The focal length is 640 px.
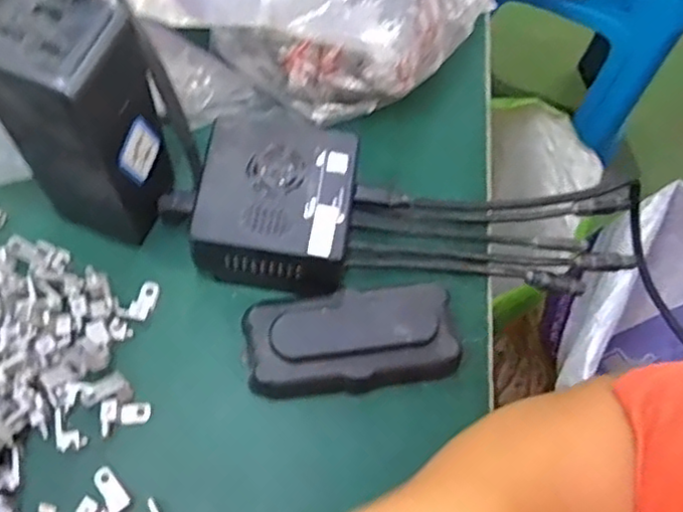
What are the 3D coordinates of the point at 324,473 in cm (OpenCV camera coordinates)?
(-0.9, 11.0, 31.6)

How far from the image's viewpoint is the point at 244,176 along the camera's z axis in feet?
1.06

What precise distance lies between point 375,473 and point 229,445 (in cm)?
7.5

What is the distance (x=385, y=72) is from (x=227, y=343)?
0.551 feet

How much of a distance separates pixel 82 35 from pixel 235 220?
104mm

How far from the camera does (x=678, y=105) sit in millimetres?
1569

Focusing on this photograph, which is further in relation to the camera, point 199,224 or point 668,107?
point 668,107

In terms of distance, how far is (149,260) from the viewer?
35.0cm

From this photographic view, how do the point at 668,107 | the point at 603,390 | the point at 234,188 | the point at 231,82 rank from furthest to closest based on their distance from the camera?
the point at 668,107
the point at 231,82
the point at 234,188
the point at 603,390

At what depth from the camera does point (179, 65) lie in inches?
14.81

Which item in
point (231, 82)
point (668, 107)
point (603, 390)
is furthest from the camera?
point (668, 107)

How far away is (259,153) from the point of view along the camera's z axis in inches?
12.96

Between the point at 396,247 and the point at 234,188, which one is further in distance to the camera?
the point at 396,247

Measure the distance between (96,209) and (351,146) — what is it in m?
0.14

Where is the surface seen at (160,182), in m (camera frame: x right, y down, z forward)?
(-0.100, -0.039, 0.346)

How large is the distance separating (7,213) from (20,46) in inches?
5.56

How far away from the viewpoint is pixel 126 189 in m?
0.30

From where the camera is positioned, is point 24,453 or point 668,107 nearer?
point 24,453

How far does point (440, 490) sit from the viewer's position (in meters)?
0.23

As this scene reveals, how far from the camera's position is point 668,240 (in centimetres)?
63.1

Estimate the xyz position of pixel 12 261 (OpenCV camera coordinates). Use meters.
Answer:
(-0.178, 0.003, 0.331)

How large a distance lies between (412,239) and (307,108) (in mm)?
101

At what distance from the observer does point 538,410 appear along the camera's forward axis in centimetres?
28.0
